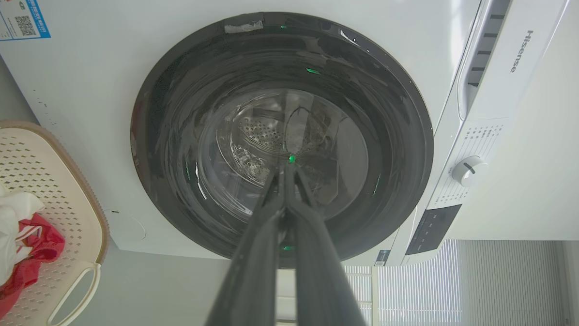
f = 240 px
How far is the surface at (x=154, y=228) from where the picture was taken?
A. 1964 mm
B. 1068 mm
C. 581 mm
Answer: C.
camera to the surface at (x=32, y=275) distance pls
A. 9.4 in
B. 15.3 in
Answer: B.
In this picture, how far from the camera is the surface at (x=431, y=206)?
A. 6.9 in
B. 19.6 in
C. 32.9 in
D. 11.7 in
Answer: B.
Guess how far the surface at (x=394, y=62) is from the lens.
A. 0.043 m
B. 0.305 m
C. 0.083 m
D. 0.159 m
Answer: B.
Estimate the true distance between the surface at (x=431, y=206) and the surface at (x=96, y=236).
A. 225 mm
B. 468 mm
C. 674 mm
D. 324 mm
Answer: C.
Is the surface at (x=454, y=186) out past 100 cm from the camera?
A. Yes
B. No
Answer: B.
